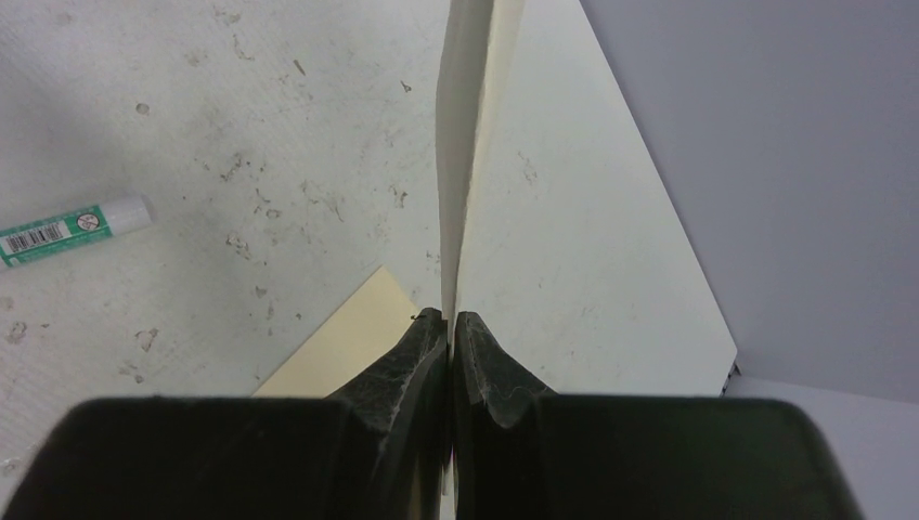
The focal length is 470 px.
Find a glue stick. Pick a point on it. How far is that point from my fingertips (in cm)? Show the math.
Where the fingertips would meet: at (446, 317), depth ≈ 14.9 cm
Glue stick: at (33, 241), depth ≈ 24.9 cm
Ahead = object depth - fingertip depth = 24.9 - 14.9 = 10.0 cm
Right of the fingertips ≈ -22.3 cm
Down from the fingertips ≈ -2.8 cm
Distance = sqrt(ahead^2 + right^2 + down^2) = sqrt(10.0^2 + (-22.3)^2 + (-2.8)^2) = 24.6 cm
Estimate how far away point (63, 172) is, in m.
0.266
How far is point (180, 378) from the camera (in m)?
0.299
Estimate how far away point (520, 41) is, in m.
0.487
